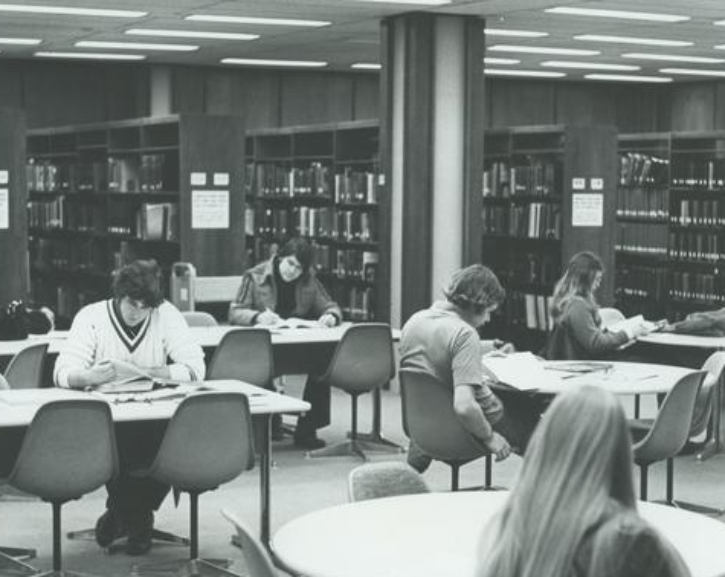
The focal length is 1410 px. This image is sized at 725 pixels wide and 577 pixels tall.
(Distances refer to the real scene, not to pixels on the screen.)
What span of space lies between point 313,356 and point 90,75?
25.9 ft

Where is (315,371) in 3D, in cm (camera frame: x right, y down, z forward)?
(-29, 50, 851)

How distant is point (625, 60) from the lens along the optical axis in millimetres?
14684

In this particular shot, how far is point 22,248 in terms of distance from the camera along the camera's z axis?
10.8 metres

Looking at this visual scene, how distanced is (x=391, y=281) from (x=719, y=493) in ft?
12.4

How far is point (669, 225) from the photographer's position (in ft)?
39.8

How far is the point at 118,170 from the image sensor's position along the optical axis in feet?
41.3

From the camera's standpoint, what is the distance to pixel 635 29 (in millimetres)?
11936

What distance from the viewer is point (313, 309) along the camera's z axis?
918cm

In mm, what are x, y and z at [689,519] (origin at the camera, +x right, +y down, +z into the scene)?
(913, 646, 3959)

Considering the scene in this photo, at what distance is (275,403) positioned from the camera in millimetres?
5930

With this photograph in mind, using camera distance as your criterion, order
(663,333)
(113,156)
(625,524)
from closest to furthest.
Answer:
(625,524) → (663,333) → (113,156)

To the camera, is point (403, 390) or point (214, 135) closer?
point (403, 390)

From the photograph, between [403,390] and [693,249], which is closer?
[403,390]

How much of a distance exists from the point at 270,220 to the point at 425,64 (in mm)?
3375

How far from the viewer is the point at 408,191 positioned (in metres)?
10.6

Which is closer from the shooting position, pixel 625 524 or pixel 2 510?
pixel 625 524

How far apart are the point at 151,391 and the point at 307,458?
99.4 inches

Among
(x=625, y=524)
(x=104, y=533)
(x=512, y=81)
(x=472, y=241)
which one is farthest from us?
(x=512, y=81)

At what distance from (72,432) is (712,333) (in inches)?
181

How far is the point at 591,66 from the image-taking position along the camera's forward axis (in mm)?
15415

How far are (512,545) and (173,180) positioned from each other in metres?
9.23

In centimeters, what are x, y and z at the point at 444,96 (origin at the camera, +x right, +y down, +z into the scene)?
(62, -144, 1064)
